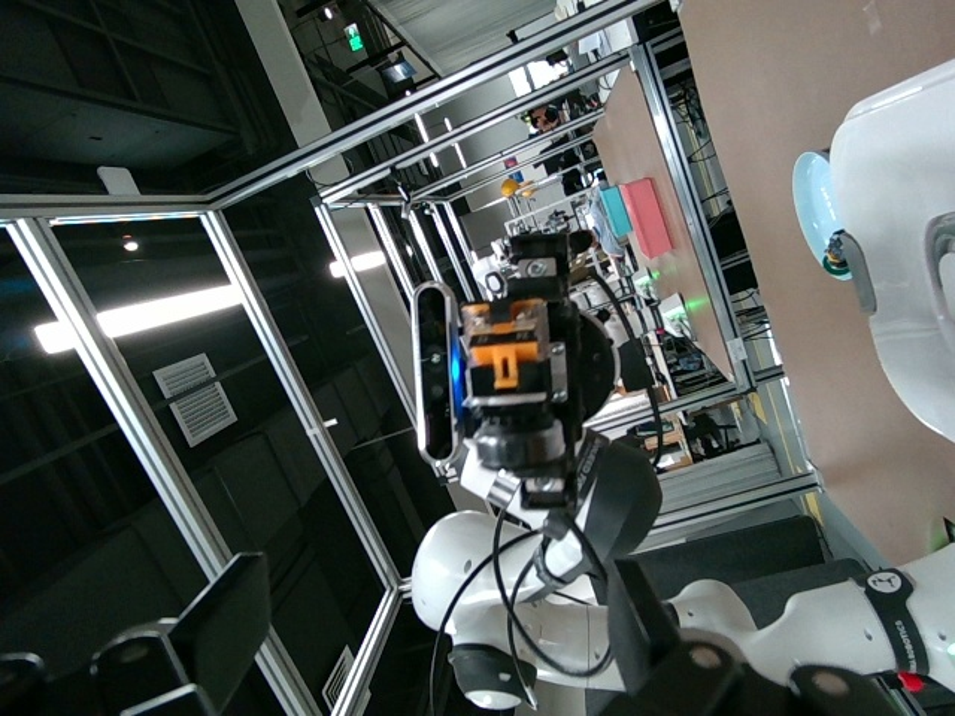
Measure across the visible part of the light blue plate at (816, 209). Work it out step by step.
Real size ≈ 16.8 cm
Edge pixels: (806, 154), (831, 275)
Size in the image = √((831 - 806)² + (275 - 154)²) = 124 px
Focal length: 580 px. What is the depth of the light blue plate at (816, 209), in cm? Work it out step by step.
Distance = focal length × real size / size in the image = 580 × 16.8 / 124 = 78.6 cm
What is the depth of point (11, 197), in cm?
88.5
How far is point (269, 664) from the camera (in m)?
1.088
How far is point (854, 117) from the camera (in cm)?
36.1
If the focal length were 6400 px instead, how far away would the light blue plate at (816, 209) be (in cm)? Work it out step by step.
Distance = focal length × real size / size in the image = 6400 × 16.8 / 124 = 867.1 cm
